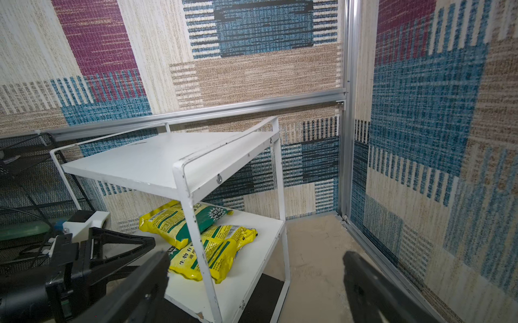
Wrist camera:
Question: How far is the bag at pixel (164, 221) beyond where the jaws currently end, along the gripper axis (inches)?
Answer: Roughly 8.5 inches.

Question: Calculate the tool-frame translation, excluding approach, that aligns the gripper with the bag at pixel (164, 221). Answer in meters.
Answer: Move 0.189 meters left and 0.182 meters down.

